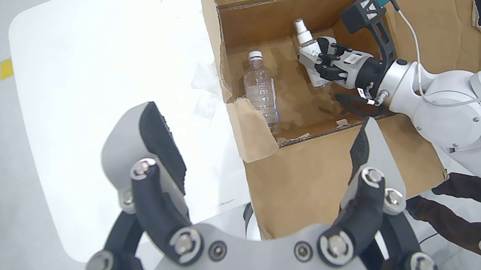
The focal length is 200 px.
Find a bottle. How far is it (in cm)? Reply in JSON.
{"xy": [259, 85], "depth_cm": 41.6}
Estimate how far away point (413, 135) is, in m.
0.305
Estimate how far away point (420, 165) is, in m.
0.294
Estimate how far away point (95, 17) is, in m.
0.437
